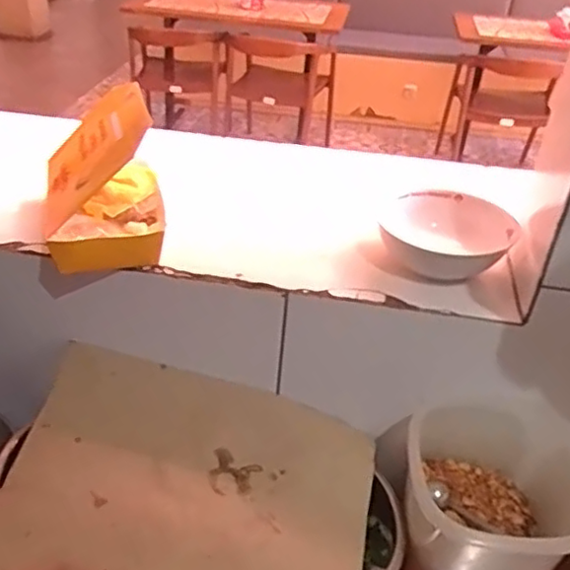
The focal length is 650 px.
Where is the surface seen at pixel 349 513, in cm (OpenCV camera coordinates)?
(6.7, 23.8, 67.3)

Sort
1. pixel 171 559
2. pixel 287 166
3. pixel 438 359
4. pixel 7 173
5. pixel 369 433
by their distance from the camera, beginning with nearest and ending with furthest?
pixel 171 559 < pixel 438 359 < pixel 369 433 < pixel 287 166 < pixel 7 173

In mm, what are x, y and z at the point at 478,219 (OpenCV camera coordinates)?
(223, -75, 765)

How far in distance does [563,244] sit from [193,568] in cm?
45.6

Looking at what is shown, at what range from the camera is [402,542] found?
66.5cm

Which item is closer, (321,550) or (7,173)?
(321,550)

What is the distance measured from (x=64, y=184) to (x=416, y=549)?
0.53m

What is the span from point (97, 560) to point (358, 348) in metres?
0.34

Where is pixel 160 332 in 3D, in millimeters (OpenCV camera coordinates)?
(-148, 57, 755)

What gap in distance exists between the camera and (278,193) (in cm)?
107.7

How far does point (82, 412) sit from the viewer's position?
737 millimetres

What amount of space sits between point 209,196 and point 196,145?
0.09 m

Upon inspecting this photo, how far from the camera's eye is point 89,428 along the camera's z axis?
731 millimetres

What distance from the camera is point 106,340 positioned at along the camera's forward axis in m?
0.78

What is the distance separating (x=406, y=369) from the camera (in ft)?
2.34

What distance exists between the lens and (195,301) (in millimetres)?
717

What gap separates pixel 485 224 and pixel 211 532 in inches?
17.87

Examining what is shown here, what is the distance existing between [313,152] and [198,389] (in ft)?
1.46

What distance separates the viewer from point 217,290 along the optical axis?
701 millimetres

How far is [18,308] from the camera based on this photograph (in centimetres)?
77.4

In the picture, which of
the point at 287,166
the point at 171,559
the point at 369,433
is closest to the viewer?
the point at 171,559

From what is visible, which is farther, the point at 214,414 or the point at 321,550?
the point at 214,414

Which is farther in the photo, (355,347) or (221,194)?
(221,194)
